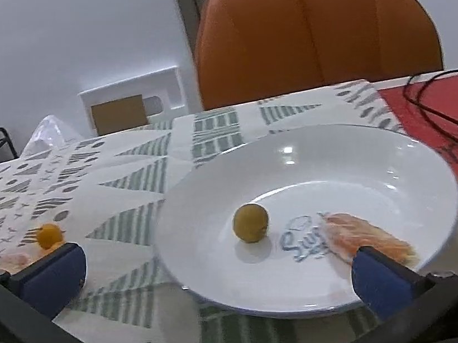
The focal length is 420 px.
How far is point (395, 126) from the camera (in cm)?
36.1
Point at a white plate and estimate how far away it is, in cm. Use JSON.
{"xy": [386, 178], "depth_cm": 29.6}
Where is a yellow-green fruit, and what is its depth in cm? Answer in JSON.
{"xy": [249, 221], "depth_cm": 28.7}
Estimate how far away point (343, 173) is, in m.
0.325
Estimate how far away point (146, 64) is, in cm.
177.1
